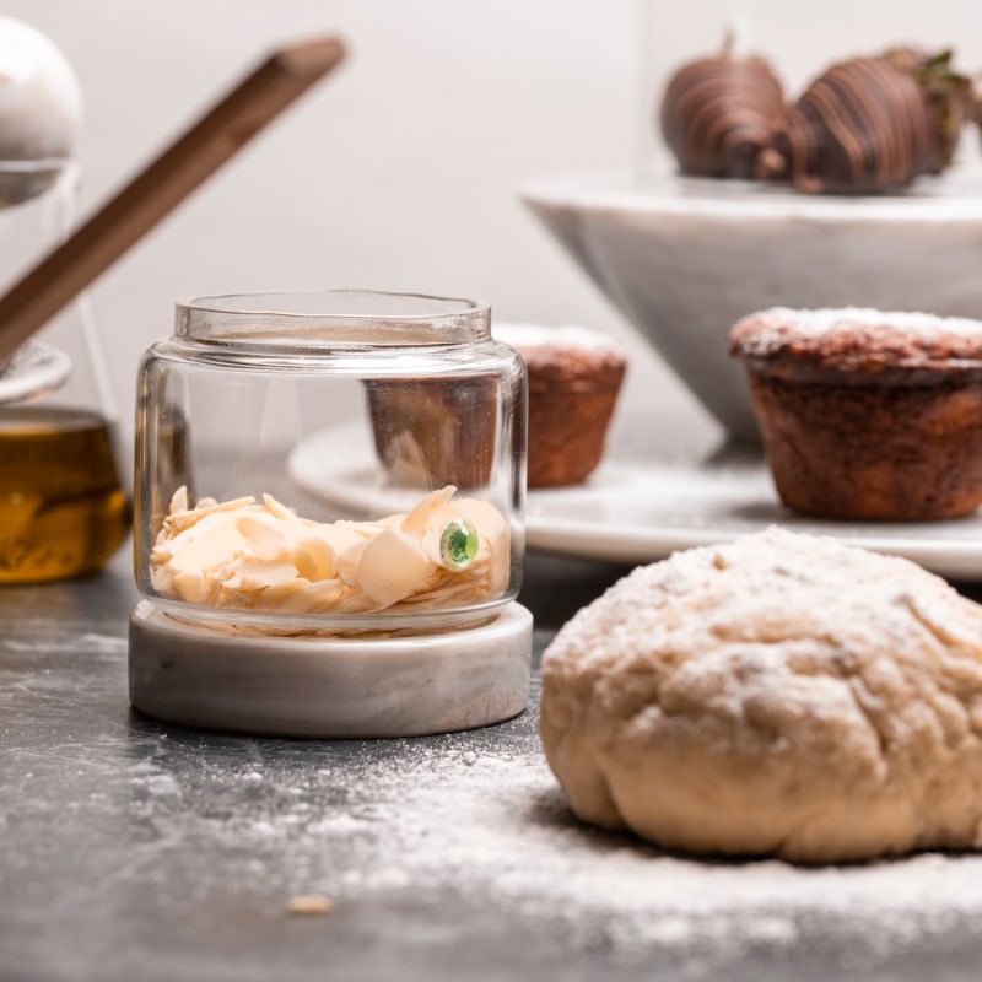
Operator: checking depth order, the baked muffin seen at <566, 398> or point <386, 512> nearer the camera?
Robot: point <386, 512>
Operator: Depth order question: does the marble base come after point <656, 327> going away from the camera? Write 1 for yes and 0 for no.
Robot: 0
Operator: Give me the range from the camera to point <858, 118>. [millimeters]
Robot: 1012
Operator: For the log: distance between point <858, 118> and point <656, 327>? [millimeters]
Robot: 103
